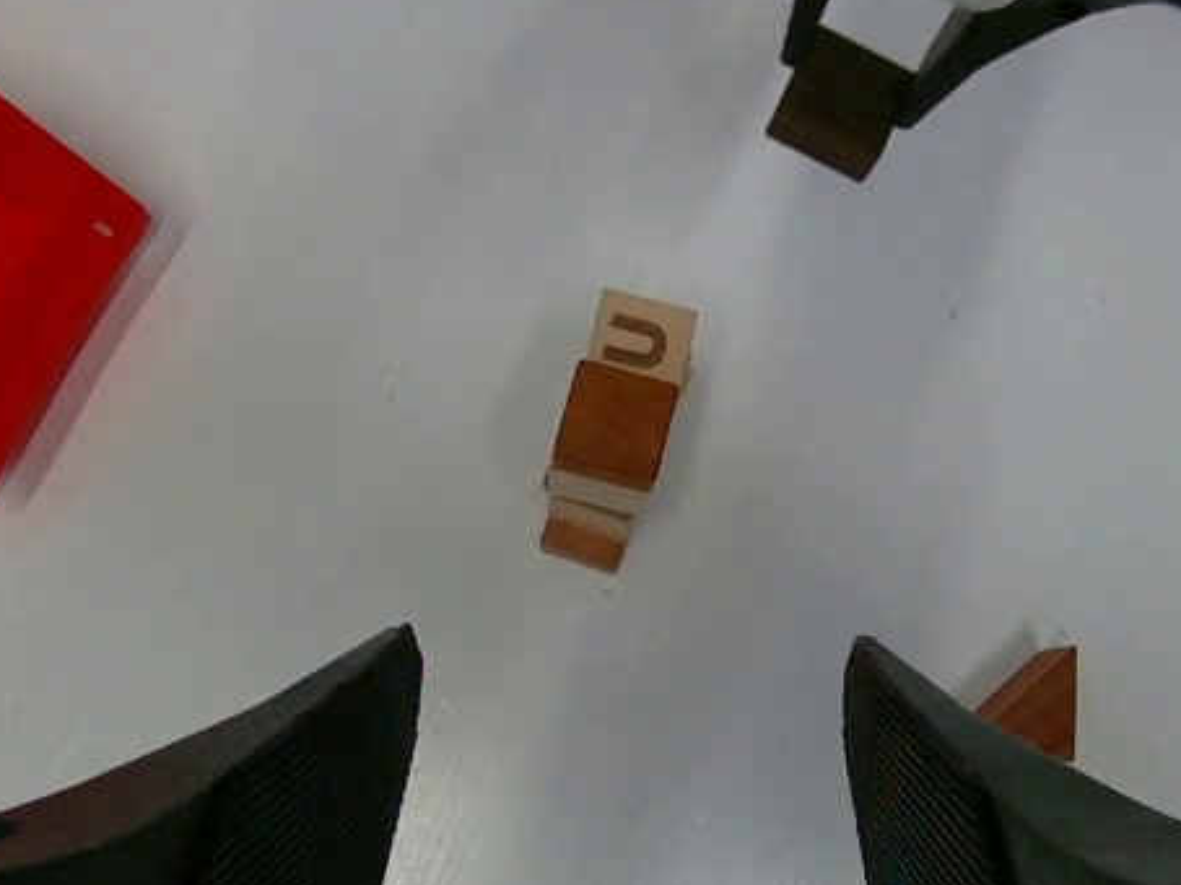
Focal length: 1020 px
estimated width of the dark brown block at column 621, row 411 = 0.029 meters
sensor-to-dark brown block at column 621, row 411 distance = 0.285 meters
